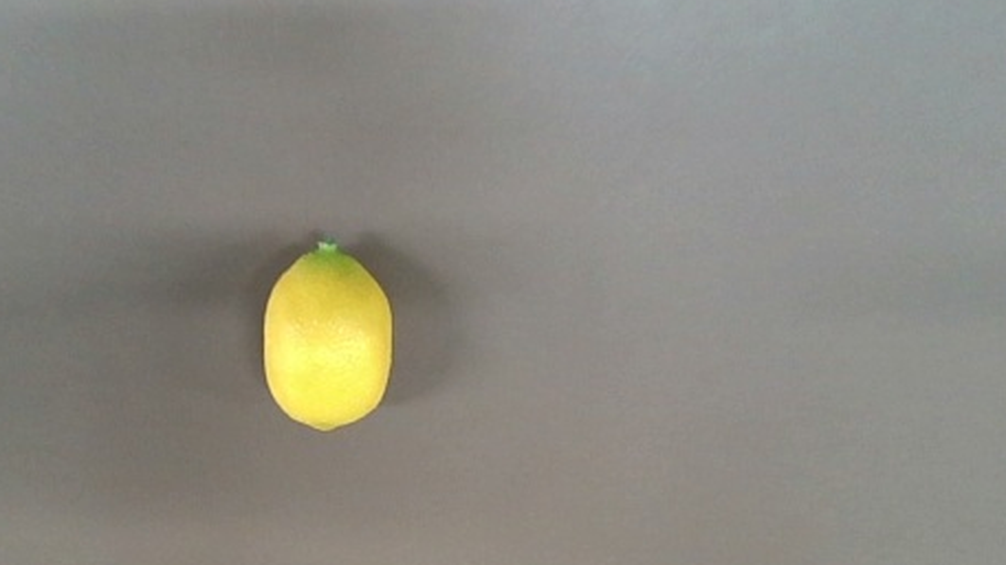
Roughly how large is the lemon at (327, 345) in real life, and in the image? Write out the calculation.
Actual size ≈ 8.9 cm
Opposite edges: (327, 240), (327, 429)
Size in the image = 429 - 240 = 189 px
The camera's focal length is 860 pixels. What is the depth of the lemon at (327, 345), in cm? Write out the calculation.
Distance = focal length * actual size / size in the image = 860 * 8.9 / 189 = 40.5 cm
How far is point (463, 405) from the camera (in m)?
0.46
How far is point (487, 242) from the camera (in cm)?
41.7
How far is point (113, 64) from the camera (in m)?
0.40
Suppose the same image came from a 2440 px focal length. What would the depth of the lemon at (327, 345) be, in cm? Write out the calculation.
Distance = focal length * actual size / size in the image = 2440 * 8.9 / 189 = 114.9 cm
